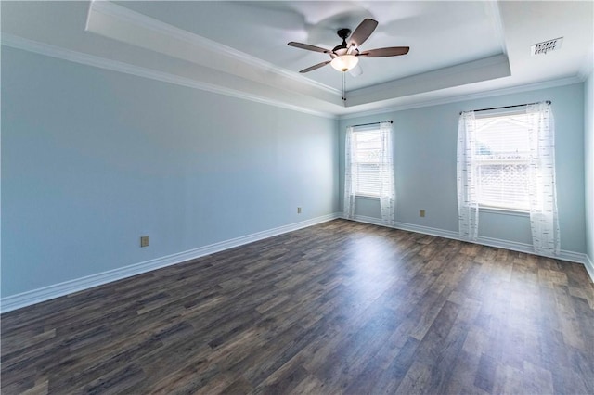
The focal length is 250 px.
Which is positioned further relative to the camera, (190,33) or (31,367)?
(190,33)

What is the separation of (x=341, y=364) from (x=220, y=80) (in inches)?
136

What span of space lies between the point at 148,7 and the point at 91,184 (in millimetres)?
1876

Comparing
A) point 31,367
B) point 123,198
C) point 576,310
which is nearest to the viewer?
point 31,367

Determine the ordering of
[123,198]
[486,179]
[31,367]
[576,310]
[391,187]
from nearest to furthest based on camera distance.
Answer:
[31,367]
[576,310]
[123,198]
[486,179]
[391,187]

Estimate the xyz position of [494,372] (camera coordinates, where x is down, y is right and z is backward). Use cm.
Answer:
(111, 125, -156)

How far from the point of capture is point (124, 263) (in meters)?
2.95

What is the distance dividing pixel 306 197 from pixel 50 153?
388 centimetres

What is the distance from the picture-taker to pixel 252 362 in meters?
1.67

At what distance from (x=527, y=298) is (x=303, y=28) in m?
3.52

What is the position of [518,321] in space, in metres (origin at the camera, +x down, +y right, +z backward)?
(1.04, 1.86, -2.08)

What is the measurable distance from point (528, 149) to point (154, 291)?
5.21 meters

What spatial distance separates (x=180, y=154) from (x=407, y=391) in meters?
3.41

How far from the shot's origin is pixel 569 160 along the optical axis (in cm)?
329

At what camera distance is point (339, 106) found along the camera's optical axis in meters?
4.81

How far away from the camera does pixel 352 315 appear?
85.6 inches

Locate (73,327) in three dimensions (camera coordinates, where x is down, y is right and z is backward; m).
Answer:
(1.08, -1.85, -2.05)

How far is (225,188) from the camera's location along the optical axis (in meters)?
3.87

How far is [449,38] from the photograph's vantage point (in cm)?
281

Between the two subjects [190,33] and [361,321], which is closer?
[361,321]

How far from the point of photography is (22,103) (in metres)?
2.31

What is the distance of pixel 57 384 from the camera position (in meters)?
1.51

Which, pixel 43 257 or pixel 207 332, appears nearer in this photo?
pixel 207 332
